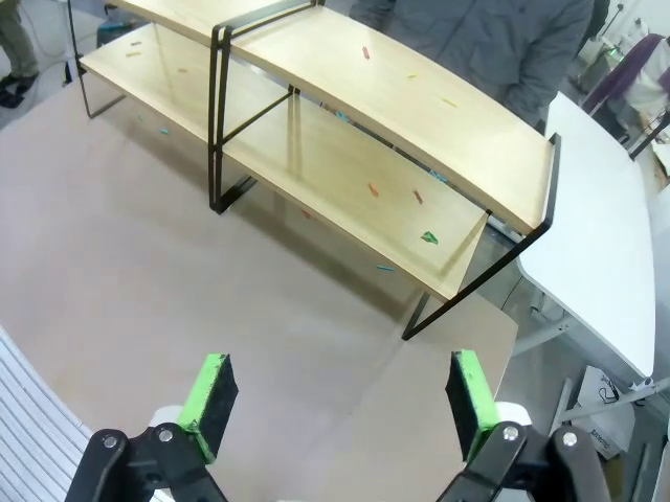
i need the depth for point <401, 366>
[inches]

23.8

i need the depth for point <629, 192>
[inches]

46.0

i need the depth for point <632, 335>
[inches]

31.4

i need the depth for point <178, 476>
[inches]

2.9

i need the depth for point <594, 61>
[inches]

127.8

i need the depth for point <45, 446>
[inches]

19.4

